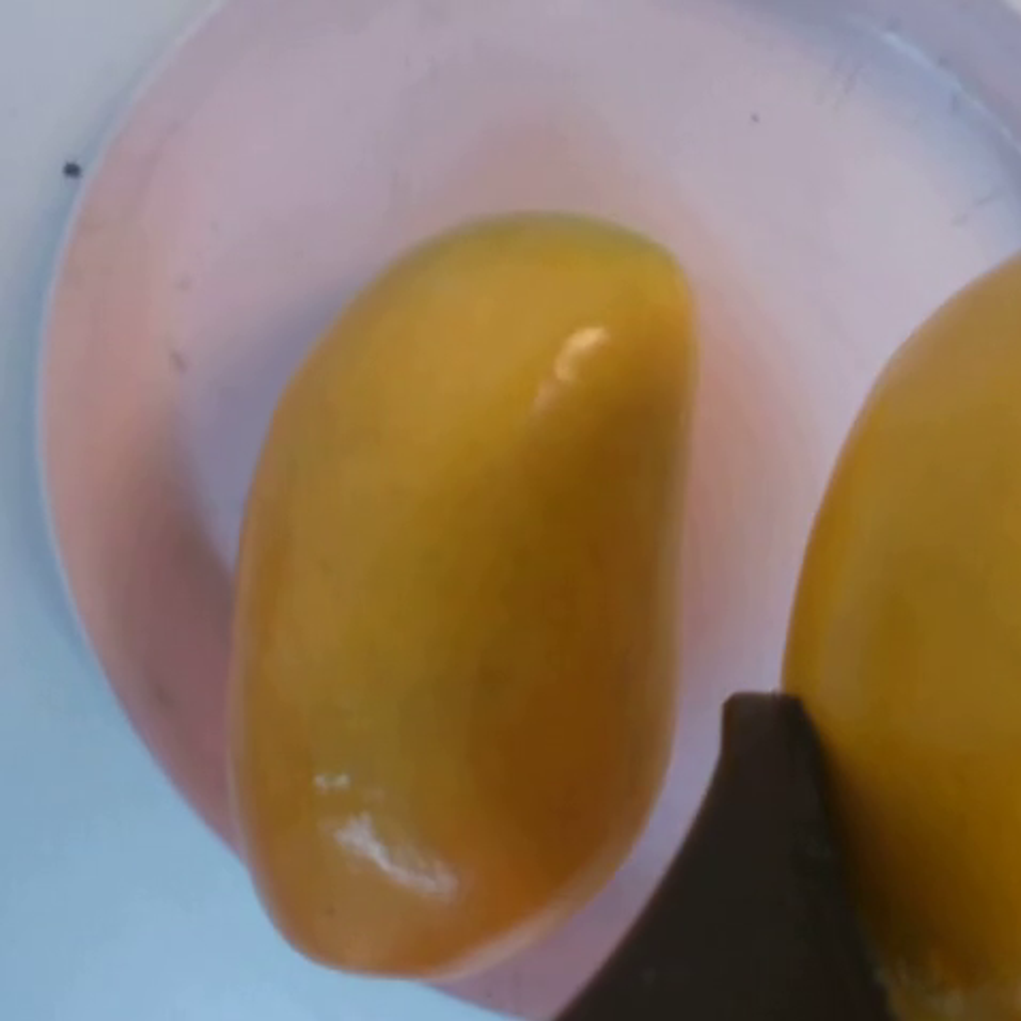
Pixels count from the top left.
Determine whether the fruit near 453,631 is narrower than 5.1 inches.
Yes.
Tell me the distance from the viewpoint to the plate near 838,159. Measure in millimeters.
About 189 millimeters.
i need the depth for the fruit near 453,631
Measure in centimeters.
About 17.1 centimeters.
